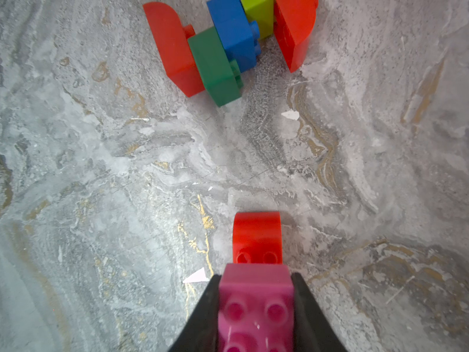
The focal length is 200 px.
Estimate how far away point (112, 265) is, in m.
0.152
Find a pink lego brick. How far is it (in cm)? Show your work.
Pixel: (256, 313)
Opposite edges: (219, 307), (293, 308)
Apparent size = √((293 - 219)² + (308 - 307)²) = 74 px
True size ≈ 2.9 cm
Distance from the camera = focal length · true size / apparent size = 200 · 2.9 / 74 = 7.8 cm
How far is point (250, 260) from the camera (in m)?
0.116
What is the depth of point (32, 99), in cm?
16.2
